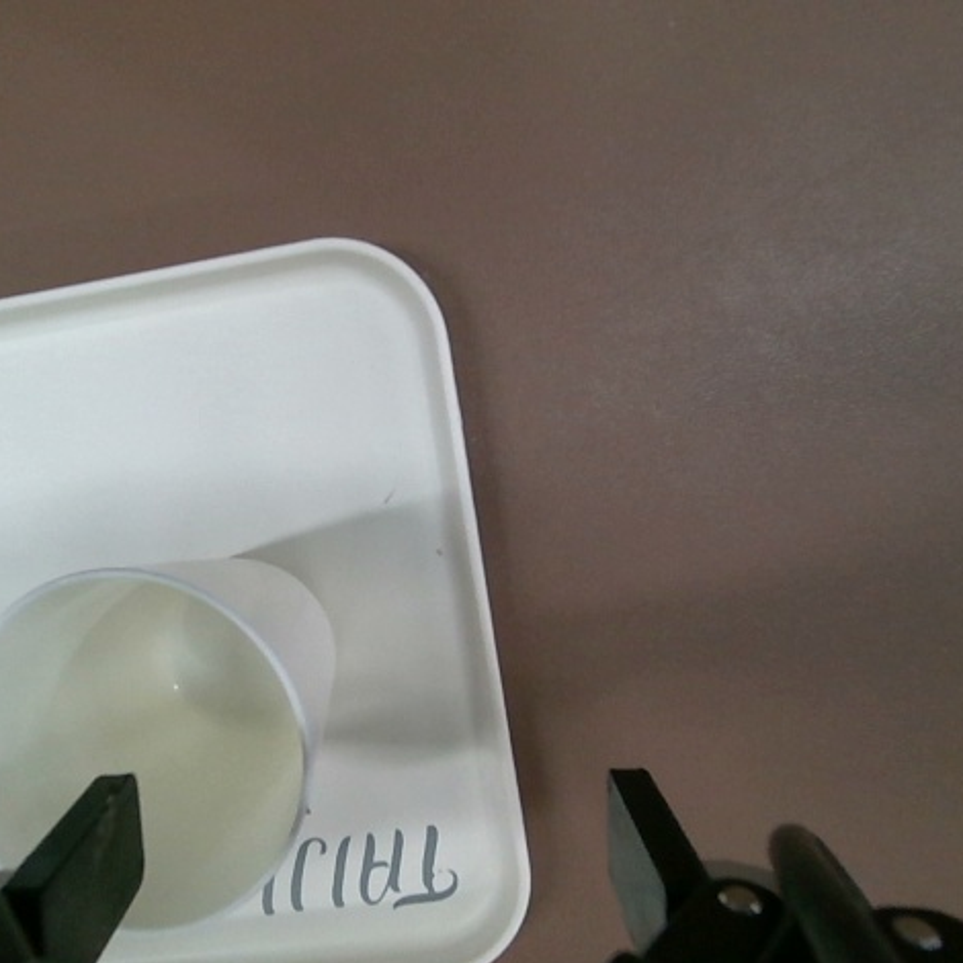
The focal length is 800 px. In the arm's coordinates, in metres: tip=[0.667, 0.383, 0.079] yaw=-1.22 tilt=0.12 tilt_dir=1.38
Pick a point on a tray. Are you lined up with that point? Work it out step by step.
Tray: pixel (177, 410)
Going straight down, the gripper lands at: (411, 677)
Gap right in the image ≈ -0.070 m
Gap up in the image ≈ 0.081 m
Image right, in the arm's axes = (cos(yaw), sin(yaw)) = (cos(-1.22), sin(-1.22)) = (0.344, -0.939)
Image up, in the arm's axes = (-sin(yaw), cos(yaw)) = (0.939, 0.344)
Move = gap right × image right + gap up × image up = -0.070 × (0.344, -0.939) + 0.081 × (0.939, 0.344) = (0.052, 0.094) m
Target = tip + move = (0.667, 0.383) + (0.052, 0.094) = (0.719, 0.477) m
Length of the move = √(0.052² + 0.094²) = 0.107 m
Lined up (within 0.02 m)? 0.107 ≥ 0.02, so no
